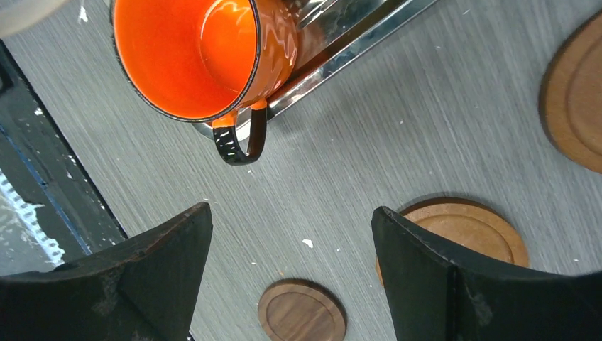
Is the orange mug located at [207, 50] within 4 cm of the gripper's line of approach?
No.
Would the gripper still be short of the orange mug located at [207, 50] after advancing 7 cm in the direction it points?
Yes.
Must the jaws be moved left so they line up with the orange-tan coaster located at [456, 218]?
No.
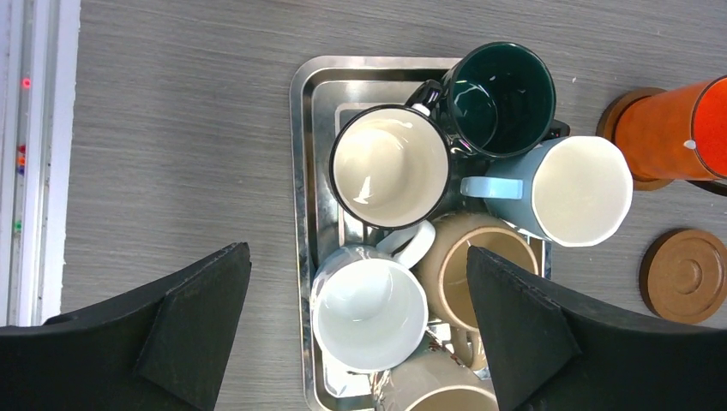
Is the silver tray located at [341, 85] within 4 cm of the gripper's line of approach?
No.
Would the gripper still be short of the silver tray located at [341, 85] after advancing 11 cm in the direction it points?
Yes.
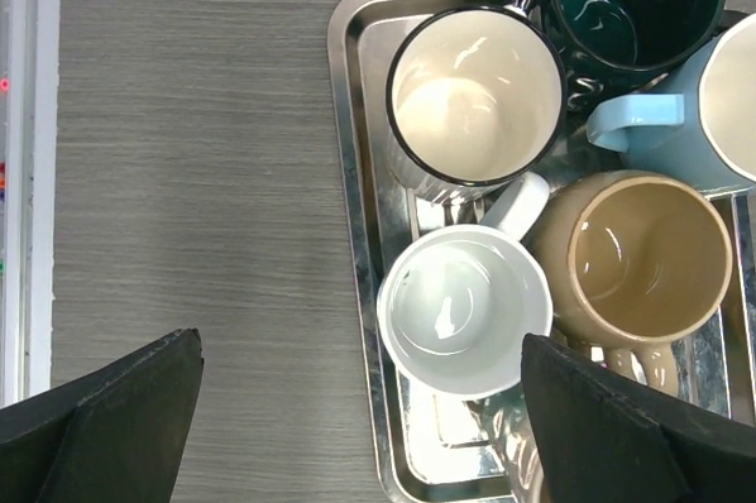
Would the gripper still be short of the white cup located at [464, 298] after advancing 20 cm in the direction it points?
No.
